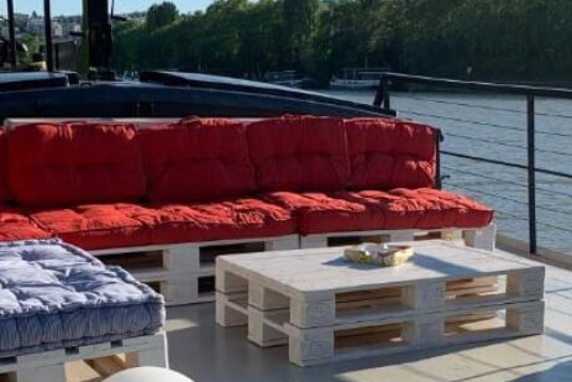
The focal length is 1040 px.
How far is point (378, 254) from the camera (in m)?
4.38
